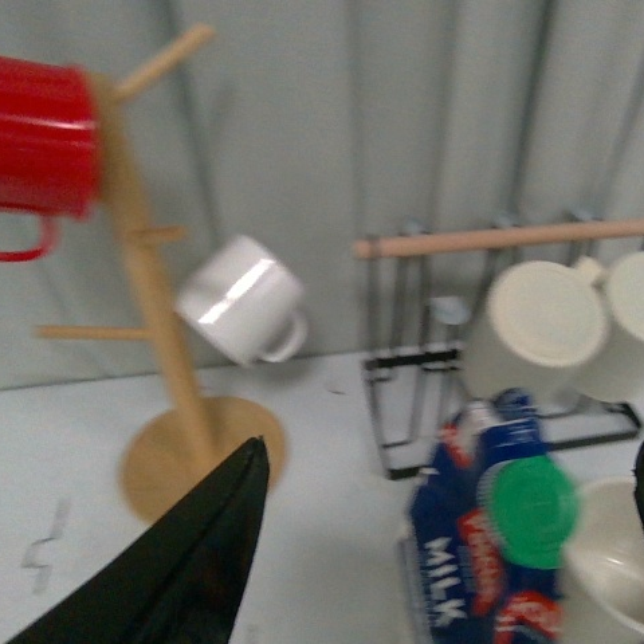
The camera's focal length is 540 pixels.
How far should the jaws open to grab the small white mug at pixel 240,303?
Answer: 0.093 meters
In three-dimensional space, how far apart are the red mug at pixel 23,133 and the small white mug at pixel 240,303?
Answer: 0.151 meters
